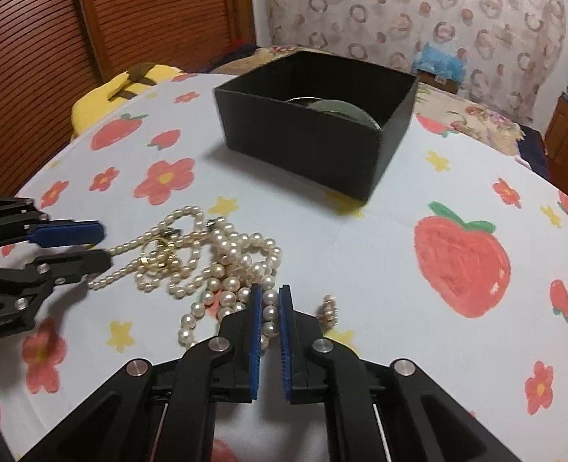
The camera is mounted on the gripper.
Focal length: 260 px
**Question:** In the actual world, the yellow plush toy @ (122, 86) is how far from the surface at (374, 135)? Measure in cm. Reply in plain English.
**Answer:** The 3D distance between the yellow plush toy @ (122, 86) and the surface at (374, 135) comes to 69.7 cm.

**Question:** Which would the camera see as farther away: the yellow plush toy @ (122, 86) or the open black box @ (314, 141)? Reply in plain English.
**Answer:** Depth comparison of the yellow plush toy @ (122, 86) and the open black box @ (314, 141): the farther is the yellow plush toy.

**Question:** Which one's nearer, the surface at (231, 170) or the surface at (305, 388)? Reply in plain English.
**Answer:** Of the surface at (231, 170) and the surface at (305, 388), the one in front from the camera's view is the surface at (305, 388).

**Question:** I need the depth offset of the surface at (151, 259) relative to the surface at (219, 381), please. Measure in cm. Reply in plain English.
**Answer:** The depth of the surface at (151, 259) exceeds that of the surface at (219, 381) by 8.0 cm.

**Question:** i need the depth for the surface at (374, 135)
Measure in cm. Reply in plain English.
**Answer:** The surface at (374, 135) has a depth from the camera of 12.9 cm.

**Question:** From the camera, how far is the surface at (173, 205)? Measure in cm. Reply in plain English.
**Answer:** Looking through the camera, the surface at (173, 205) is about 17.8 cm away.

